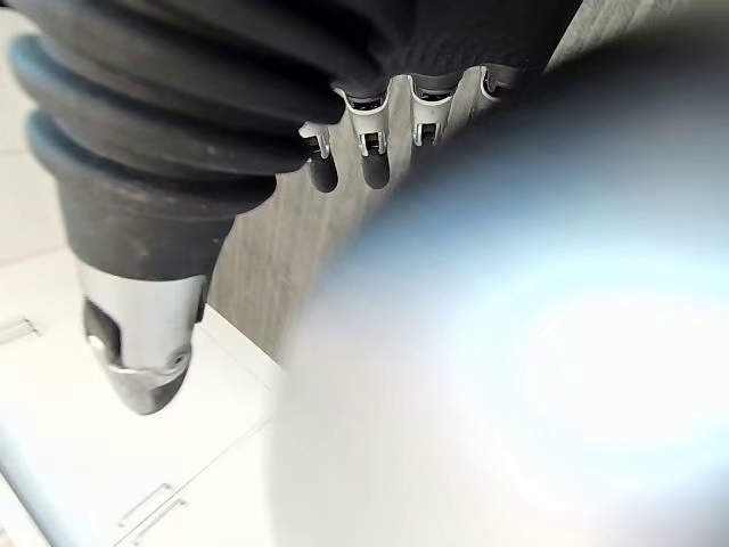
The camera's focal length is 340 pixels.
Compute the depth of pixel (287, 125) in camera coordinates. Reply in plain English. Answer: Looking through the camera, pixel (287, 125) is about 9.7 centimetres away.
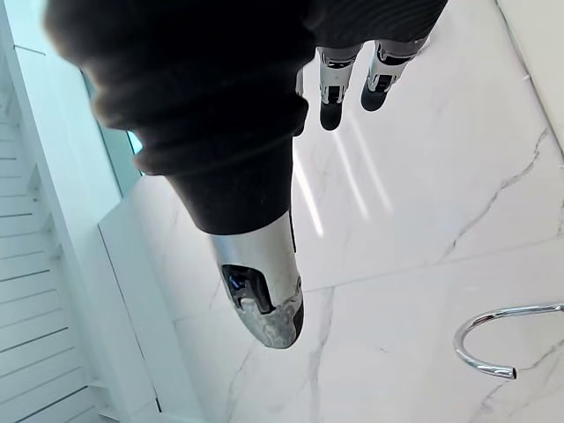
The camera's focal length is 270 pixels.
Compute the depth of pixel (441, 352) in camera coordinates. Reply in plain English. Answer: Looking through the camera, pixel (441, 352) is about 49.8 centimetres away.
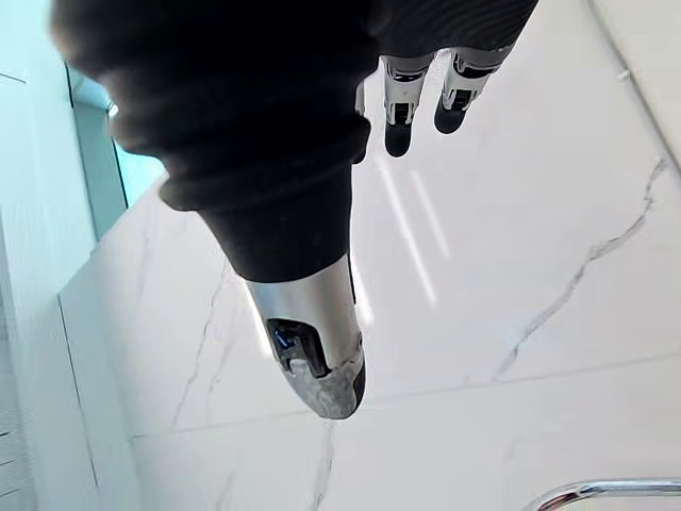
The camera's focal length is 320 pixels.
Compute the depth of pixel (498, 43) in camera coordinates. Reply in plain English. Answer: Looking through the camera, pixel (498, 43) is about 8.7 centimetres away.
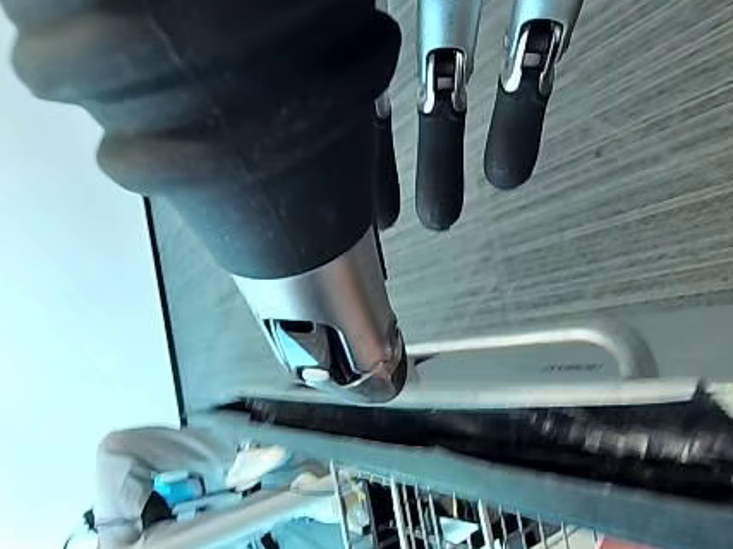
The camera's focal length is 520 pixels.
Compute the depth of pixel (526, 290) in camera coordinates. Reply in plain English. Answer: Looking through the camera, pixel (526, 290) is about 86.8 centimetres away.
